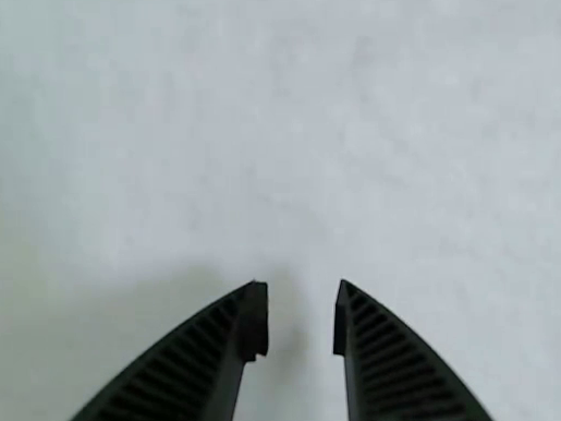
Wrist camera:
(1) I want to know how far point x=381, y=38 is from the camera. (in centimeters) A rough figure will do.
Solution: about 16 centimeters
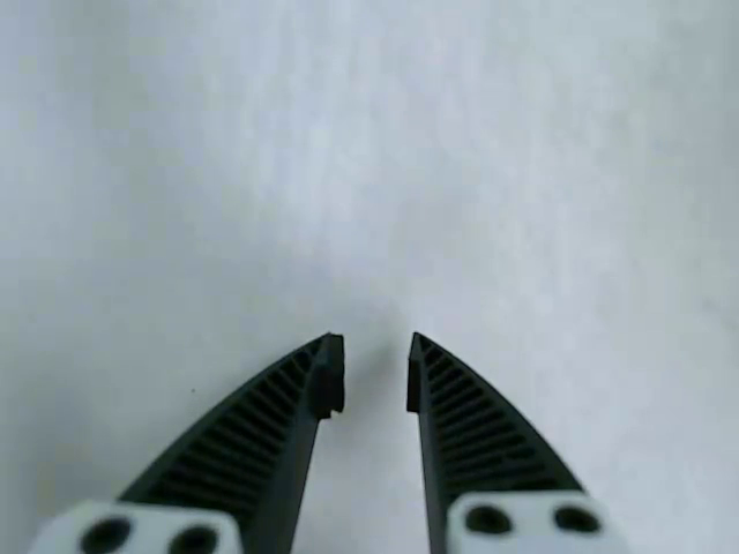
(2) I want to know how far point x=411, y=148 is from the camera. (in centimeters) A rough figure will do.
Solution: about 14 centimeters
